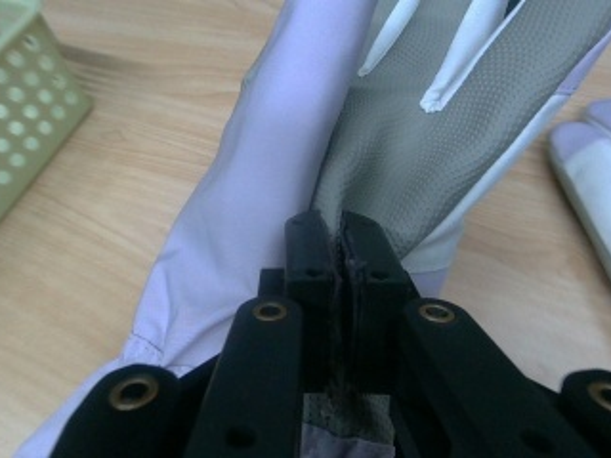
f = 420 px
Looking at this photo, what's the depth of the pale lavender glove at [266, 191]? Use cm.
It's about 11.3 cm away.
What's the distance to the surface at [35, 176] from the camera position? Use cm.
It's 27.9 cm away.
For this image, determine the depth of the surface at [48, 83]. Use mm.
266 mm, roughly.
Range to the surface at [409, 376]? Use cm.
Roughly 7.3 cm from the viewpoint.
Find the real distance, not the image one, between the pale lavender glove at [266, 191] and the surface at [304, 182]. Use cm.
Just about 1.1 cm.
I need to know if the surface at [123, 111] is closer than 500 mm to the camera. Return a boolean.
true
